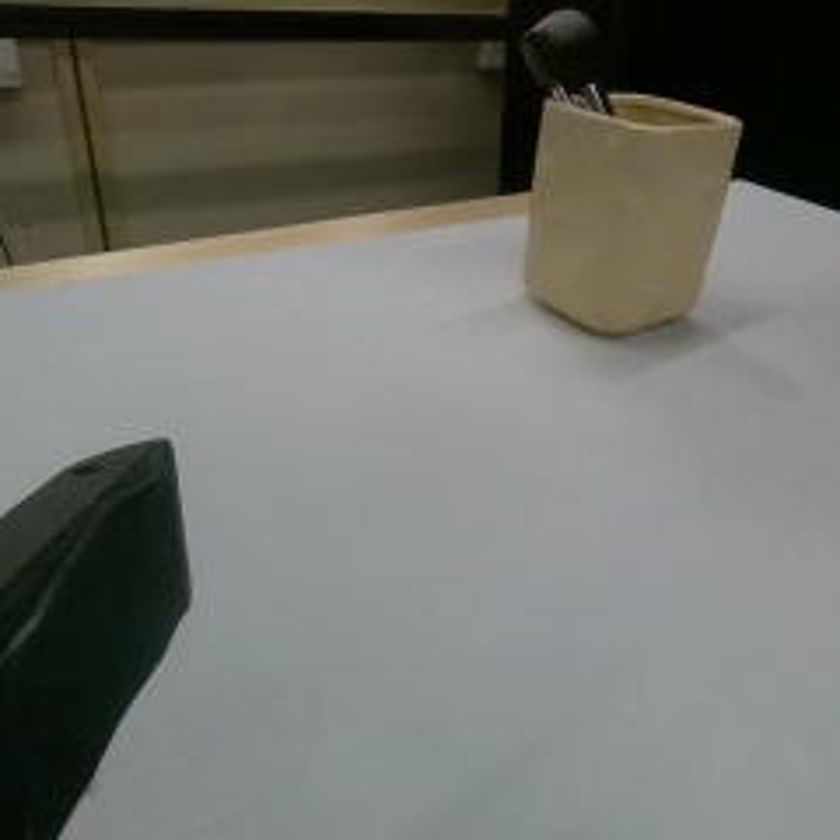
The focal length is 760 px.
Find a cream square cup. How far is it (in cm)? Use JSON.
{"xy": [631, 173], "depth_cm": 35.4}
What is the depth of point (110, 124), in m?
1.37
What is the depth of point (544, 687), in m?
0.21
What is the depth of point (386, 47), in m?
1.63
